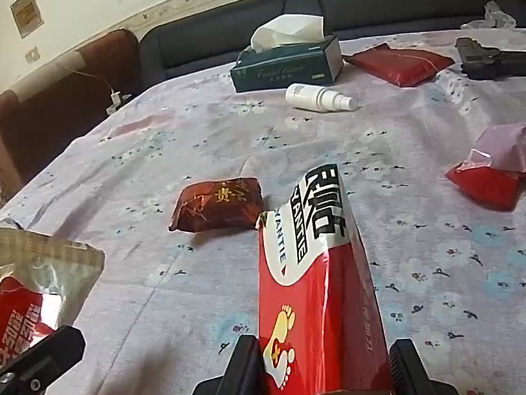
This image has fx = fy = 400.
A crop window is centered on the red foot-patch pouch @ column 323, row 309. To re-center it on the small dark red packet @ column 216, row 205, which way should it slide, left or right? left
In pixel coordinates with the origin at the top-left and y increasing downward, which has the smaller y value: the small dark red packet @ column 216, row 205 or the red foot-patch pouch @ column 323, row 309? the small dark red packet
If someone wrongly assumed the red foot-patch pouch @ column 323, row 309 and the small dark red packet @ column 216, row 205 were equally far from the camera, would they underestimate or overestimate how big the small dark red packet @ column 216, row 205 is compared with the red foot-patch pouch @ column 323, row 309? underestimate
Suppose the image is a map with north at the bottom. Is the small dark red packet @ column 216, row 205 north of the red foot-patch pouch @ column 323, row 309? no
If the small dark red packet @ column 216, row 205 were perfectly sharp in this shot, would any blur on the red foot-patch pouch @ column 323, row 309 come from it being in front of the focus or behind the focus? in front of the focus
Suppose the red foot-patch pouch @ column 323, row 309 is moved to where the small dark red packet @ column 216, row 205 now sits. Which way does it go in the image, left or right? left
